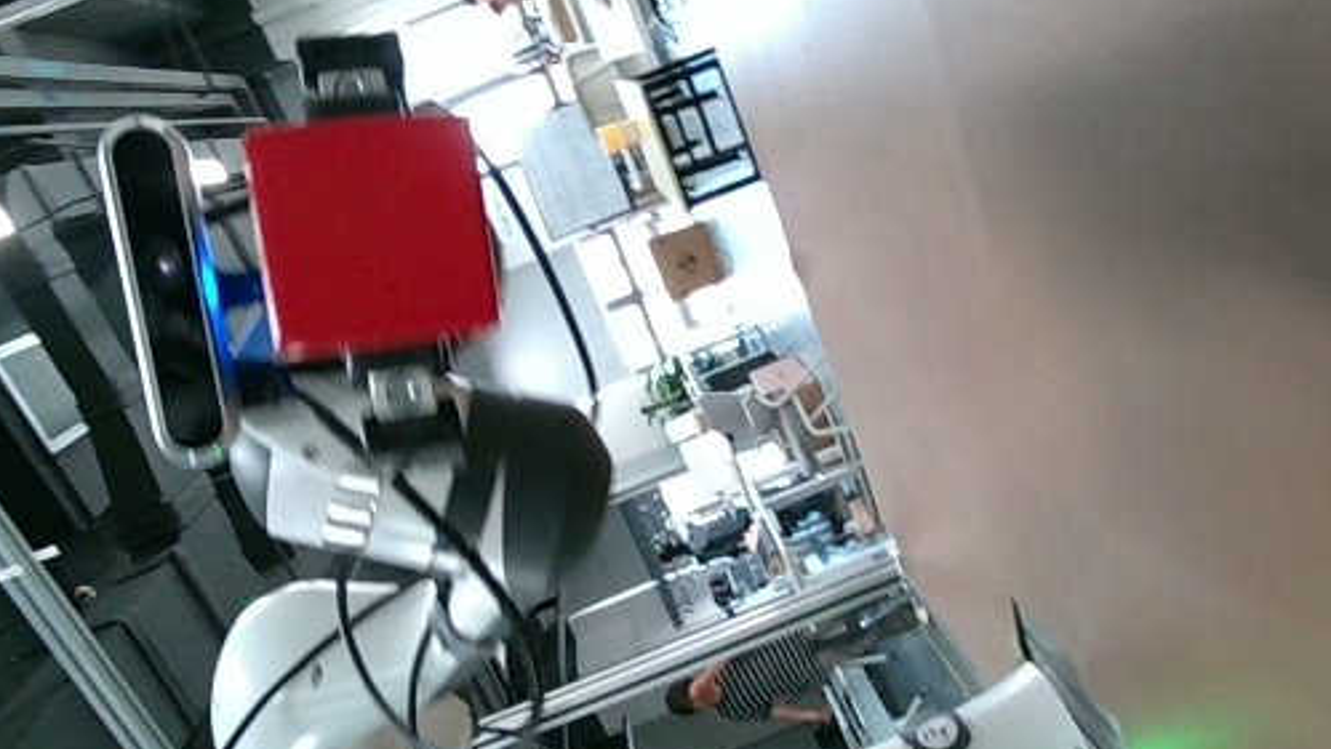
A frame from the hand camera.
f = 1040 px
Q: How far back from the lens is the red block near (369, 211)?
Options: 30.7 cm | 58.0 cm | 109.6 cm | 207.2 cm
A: 30.7 cm
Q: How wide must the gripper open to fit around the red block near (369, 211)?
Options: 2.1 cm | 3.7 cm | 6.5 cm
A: 6.5 cm
